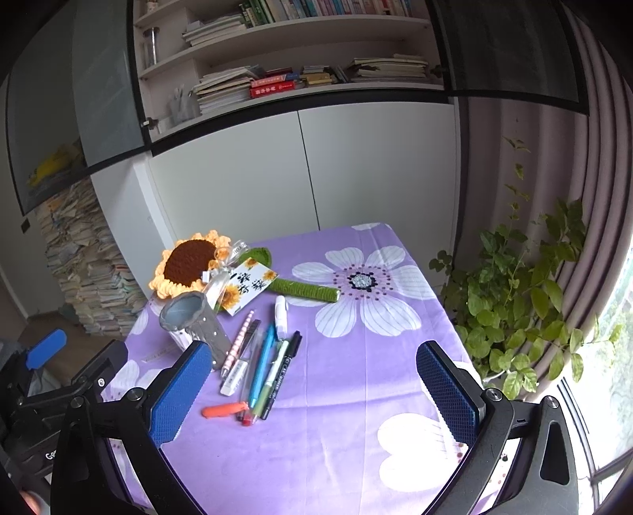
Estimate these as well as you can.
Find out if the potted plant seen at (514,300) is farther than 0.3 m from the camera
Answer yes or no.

yes

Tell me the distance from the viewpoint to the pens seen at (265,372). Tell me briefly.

It's about 0.288 m away.

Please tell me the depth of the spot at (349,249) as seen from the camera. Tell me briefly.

The camera is 0.506 m from the spot at (349,249).

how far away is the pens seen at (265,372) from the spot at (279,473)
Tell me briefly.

About 0.132 m, straight-line.

